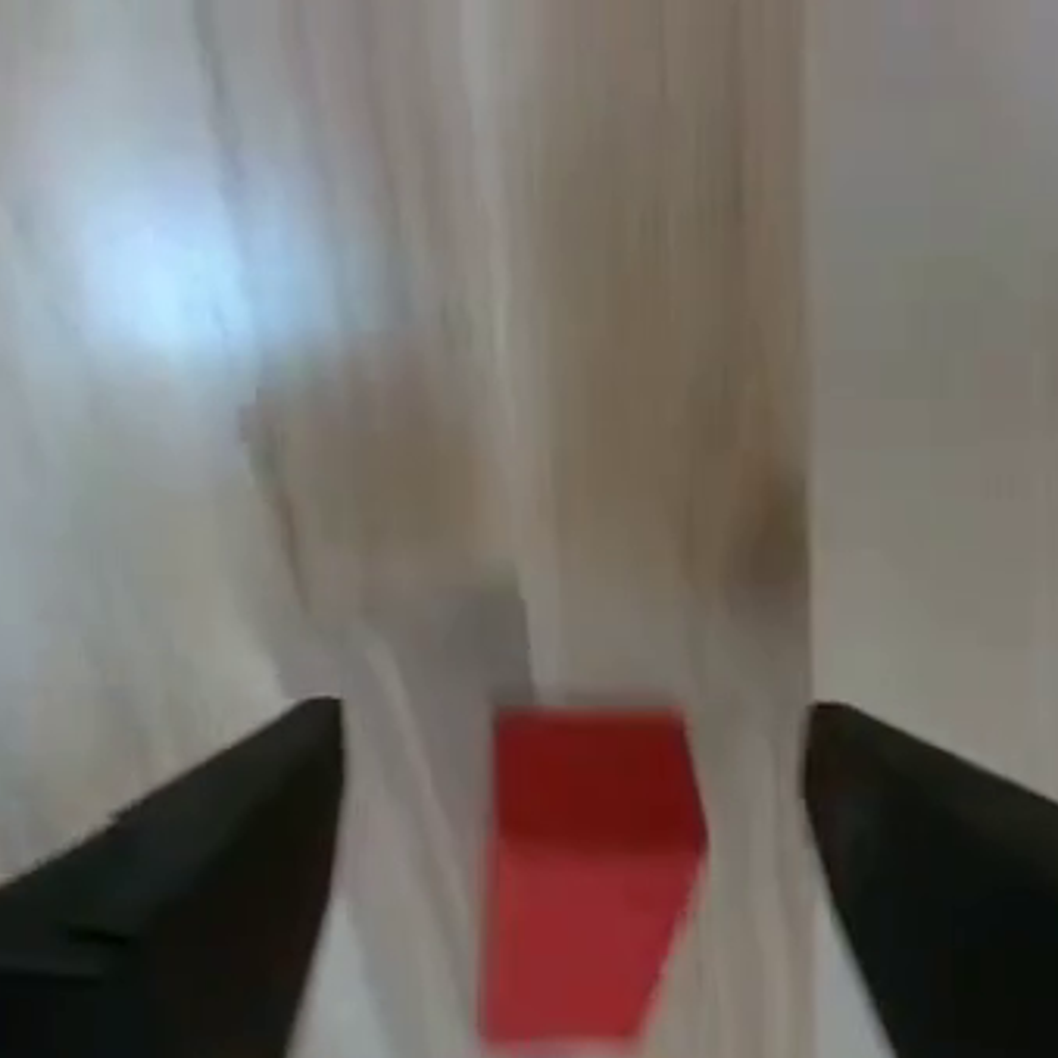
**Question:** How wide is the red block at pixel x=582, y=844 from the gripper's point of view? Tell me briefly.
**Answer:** The real width of the red block at pixel x=582, y=844 is roughly 0.026 m.

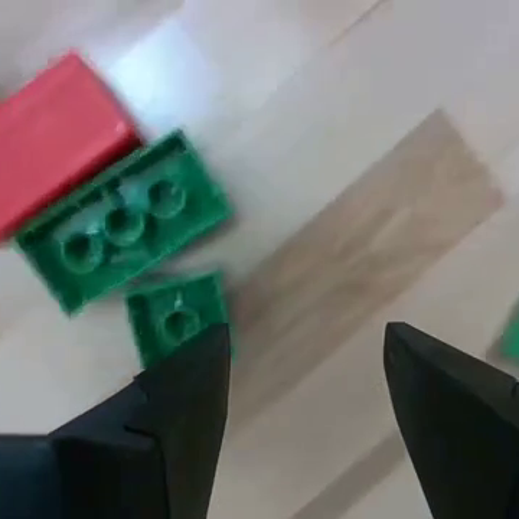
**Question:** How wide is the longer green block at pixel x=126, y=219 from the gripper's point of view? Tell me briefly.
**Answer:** The real width of the longer green block at pixel x=126, y=219 is roughly 0.032 m.

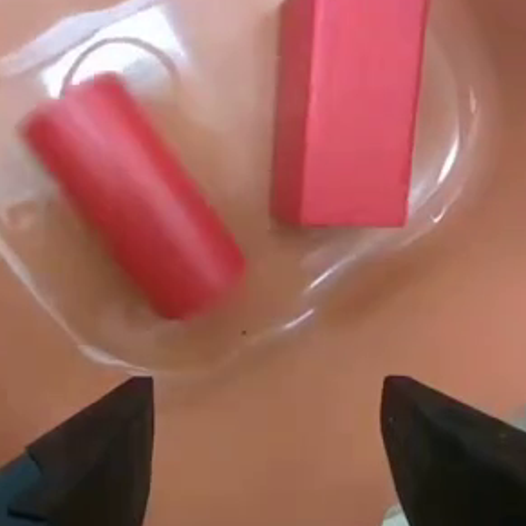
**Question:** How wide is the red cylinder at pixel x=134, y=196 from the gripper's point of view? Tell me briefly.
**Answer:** The real width of the red cylinder at pixel x=134, y=196 is roughly 0.027 m.

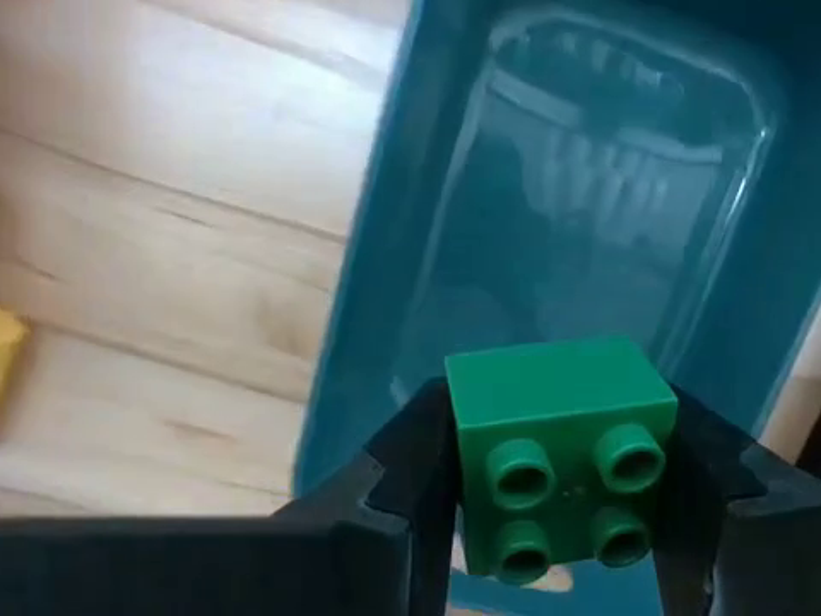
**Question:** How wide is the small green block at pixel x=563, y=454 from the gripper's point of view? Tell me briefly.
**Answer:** The real width of the small green block at pixel x=563, y=454 is roughly 0.029 m.

